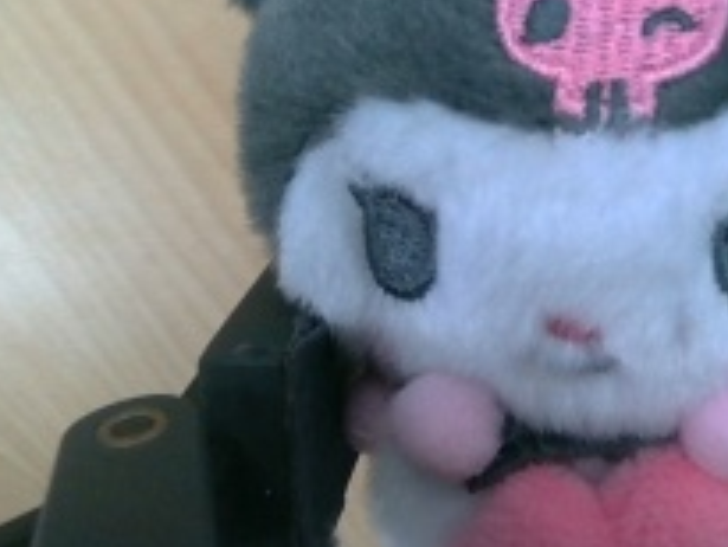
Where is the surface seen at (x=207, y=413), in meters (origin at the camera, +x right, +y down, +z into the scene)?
(-0.014, 0.013, 0.076)

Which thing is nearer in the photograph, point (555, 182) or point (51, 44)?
point (555, 182)

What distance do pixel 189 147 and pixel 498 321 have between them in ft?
0.666

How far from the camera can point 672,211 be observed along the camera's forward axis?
62 millimetres

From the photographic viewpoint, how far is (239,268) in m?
0.255

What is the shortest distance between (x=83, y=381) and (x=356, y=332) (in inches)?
8.18

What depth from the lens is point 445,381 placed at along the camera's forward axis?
2.96 inches

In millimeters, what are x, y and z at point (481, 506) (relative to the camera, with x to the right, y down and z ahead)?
(12, 22, 75)

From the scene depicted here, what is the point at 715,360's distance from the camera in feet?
0.219

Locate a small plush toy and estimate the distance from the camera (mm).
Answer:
(591, 214), 64 mm

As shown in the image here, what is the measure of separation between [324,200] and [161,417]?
2.4cm

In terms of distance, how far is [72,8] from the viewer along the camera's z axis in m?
0.263

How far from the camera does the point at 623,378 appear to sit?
6.9 cm

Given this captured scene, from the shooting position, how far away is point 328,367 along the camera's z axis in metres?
0.082

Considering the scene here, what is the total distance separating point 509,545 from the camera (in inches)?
2.78

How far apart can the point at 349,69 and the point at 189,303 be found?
0.200m

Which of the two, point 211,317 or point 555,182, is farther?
point 211,317
